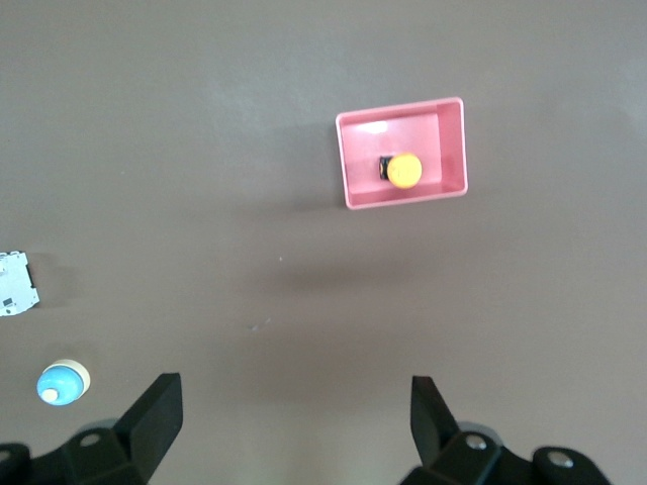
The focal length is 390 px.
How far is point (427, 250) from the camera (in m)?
0.548
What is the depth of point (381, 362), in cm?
58.7
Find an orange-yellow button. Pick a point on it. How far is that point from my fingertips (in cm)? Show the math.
Where the fingertips would meet: pixel (300, 386), depth ≈ 16.4 cm
Orange-yellow button: pixel (404, 170), depth ≈ 44.2 cm
Ahead = object depth − fingertip depth = 44.2 − 16.4 = 27.8 cm
Right of the fingertips ≈ 10.0 cm
Down from the fingertips ≈ -14.3 cm
Total distance = √(ahead² + right² + down²) = √(27.8² + 10.0² + (-14.3)²) = 32.8 cm
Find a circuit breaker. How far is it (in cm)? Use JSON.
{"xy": [17, 284], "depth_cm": 51.0}
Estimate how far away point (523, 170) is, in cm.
52.5
